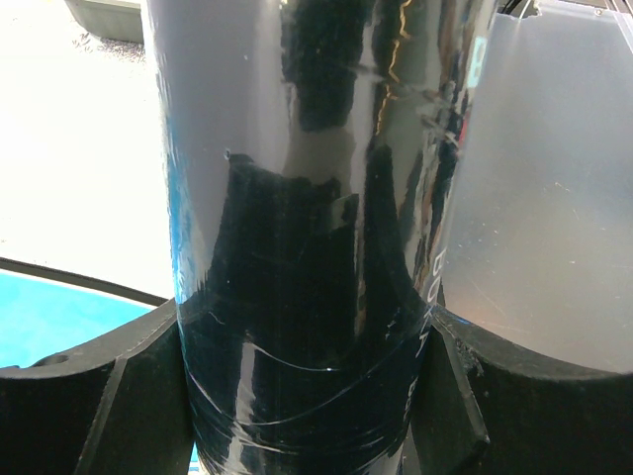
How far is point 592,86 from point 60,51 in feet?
2.34

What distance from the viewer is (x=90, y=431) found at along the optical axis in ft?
0.21

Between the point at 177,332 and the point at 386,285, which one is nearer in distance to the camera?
the point at 386,285

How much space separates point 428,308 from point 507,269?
1.185 feet

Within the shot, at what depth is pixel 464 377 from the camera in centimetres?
8.3

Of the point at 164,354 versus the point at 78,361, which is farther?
the point at 164,354

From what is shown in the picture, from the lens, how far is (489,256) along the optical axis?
41.0 centimetres

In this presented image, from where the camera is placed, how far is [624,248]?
0.45m

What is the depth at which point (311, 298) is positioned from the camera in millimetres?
74

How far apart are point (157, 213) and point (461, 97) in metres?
0.35

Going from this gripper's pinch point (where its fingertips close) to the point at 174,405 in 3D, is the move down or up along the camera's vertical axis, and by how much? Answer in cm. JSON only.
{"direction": "down", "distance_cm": 2.7}

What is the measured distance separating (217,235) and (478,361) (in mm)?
57

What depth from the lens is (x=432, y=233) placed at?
0.268 feet

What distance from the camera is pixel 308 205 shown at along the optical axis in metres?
0.07

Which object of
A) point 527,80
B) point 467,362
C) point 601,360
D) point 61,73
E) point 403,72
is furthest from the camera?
point 527,80

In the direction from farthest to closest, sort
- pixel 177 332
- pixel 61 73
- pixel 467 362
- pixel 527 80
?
pixel 527 80 > pixel 61 73 > pixel 177 332 > pixel 467 362

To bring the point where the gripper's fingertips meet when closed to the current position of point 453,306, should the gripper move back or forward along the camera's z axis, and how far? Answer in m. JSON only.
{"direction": "forward", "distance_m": 0.230}

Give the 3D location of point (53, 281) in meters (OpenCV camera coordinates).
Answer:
(-0.208, 0.033, 0.314)

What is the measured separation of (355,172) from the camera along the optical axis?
0.07m

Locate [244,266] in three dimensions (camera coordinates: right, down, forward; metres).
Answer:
(-0.012, 0.005, 0.074)

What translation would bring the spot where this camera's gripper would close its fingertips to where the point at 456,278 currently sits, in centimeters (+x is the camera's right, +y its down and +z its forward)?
(15.1, 2.0, 24.3)

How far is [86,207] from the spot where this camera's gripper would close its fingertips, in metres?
0.30

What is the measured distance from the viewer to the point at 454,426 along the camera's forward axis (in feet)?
0.29

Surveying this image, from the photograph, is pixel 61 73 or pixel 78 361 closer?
pixel 78 361

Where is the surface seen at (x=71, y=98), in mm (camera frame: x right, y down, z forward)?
(-256, -154, 414)

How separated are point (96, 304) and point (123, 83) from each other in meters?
0.26

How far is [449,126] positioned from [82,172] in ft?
1.31
